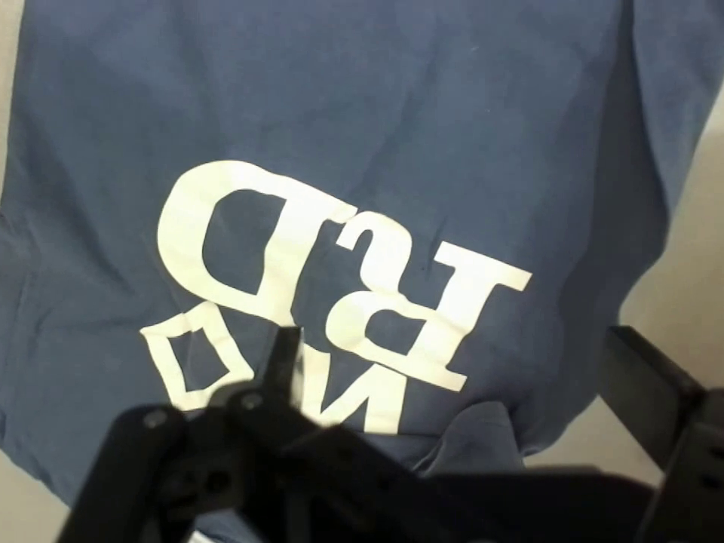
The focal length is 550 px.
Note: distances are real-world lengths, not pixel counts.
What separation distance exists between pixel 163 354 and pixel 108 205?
4.57 inches

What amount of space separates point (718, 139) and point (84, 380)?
0.461 metres

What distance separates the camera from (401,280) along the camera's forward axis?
0.376 m

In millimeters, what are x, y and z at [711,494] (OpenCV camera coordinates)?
(51, 33, 83)

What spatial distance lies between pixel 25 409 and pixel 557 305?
1.363 ft

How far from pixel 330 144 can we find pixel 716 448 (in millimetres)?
285

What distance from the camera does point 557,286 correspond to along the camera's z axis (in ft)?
1.214

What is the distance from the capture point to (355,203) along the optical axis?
14.11 inches

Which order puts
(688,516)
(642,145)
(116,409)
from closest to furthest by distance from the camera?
(688,516), (642,145), (116,409)

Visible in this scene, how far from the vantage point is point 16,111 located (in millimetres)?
348

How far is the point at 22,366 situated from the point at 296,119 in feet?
0.950

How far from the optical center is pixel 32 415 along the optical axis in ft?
1.434

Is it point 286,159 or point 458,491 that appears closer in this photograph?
point 458,491

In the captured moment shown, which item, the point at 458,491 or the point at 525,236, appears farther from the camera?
the point at 525,236

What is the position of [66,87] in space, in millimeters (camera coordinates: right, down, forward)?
(-184, -115, 340)

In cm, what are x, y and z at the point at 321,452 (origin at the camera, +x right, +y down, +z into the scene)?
(-0.7, 3.0, 9.1)

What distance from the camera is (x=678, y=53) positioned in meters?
0.314

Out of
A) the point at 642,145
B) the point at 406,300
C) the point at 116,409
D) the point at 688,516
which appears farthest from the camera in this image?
the point at 116,409

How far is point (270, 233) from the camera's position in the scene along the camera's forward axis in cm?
36.9

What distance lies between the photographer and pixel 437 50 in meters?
0.322

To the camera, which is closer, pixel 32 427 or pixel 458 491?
pixel 458 491

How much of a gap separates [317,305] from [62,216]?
185mm

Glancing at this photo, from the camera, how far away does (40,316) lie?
40.3 centimetres
